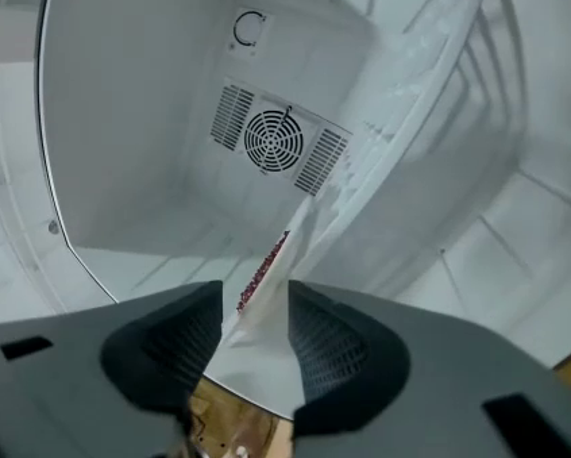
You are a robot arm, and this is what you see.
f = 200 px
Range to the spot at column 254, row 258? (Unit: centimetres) Roughly 32.6cm from the viewpoint.
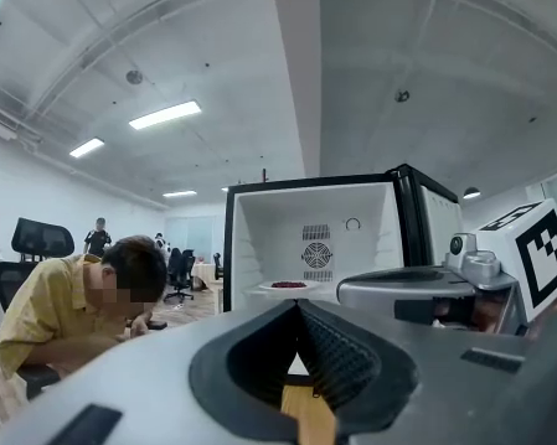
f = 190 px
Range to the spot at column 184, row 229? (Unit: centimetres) Roughly 582.1cm from the viewpoint.
